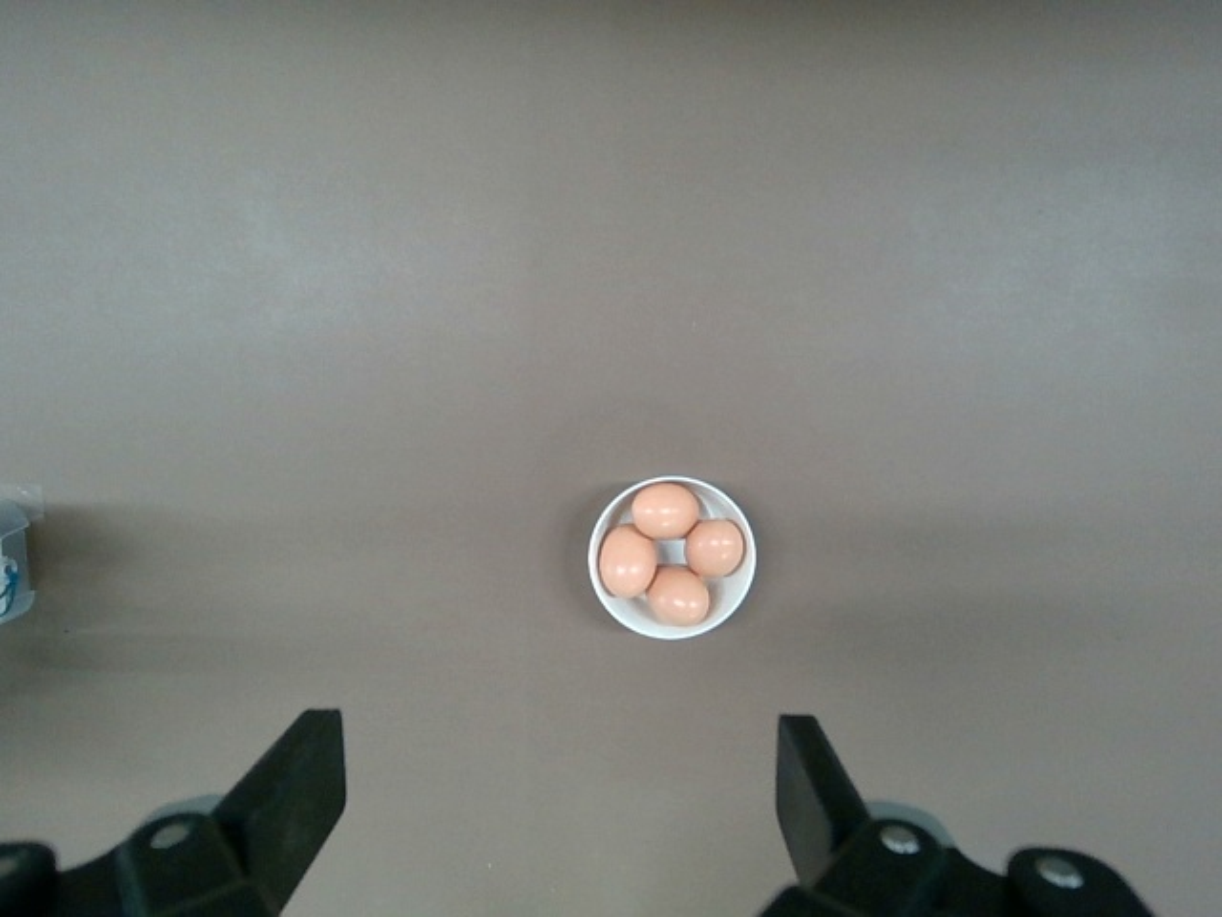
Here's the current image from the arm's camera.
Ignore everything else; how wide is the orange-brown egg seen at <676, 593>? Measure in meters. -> 0.045 m.
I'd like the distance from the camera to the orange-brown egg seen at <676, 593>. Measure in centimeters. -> 53.9 cm.
